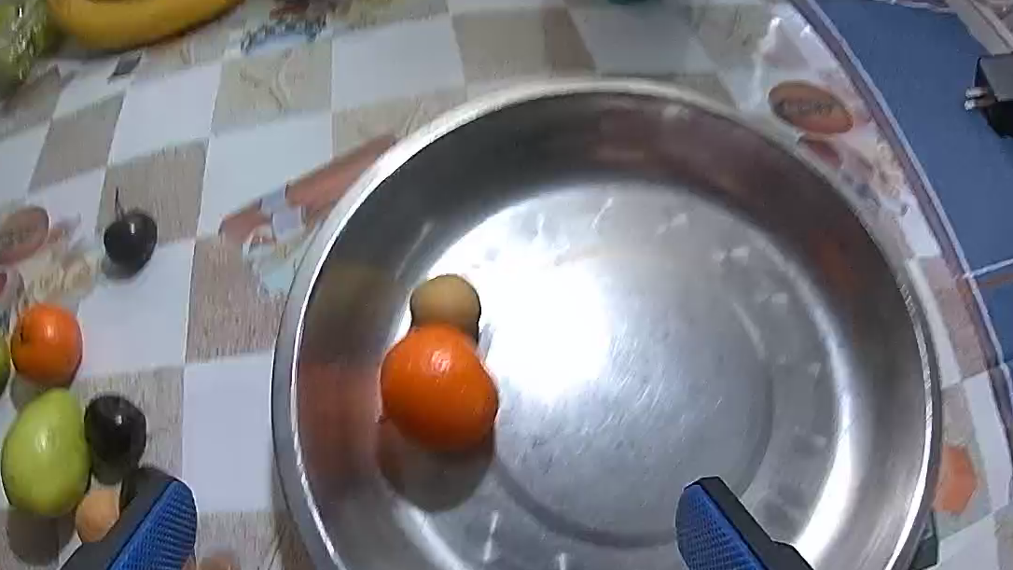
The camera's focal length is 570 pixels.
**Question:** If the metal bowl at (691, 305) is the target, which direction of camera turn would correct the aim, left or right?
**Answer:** right

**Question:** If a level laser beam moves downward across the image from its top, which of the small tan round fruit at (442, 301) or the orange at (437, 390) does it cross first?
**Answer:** the small tan round fruit

